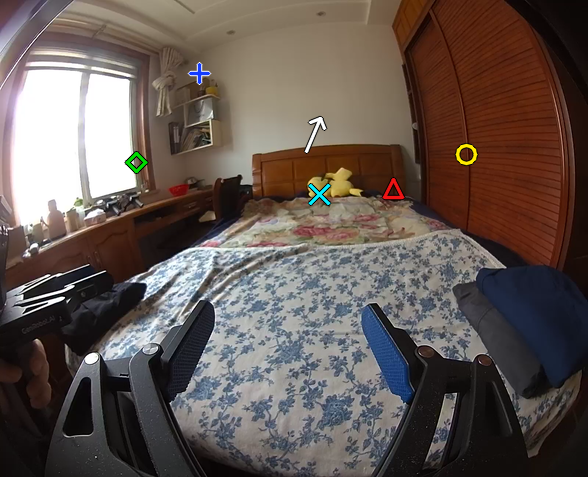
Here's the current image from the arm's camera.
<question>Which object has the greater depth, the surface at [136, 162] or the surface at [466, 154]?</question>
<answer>The surface at [136, 162]</answer>
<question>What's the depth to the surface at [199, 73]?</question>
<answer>Roughly 6.3 ft</answer>
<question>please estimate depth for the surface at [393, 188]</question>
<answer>Roughly 6.1 ft</answer>
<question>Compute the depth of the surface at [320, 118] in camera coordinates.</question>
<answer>Roughly 6.3 ft</answer>
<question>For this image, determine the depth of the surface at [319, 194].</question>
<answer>Roughly 6.0 ft</answer>
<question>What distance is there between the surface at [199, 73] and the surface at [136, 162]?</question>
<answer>Roughly 4.2 ft</answer>
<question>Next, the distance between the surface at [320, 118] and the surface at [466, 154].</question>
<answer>Roughly 4.7 ft</answer>
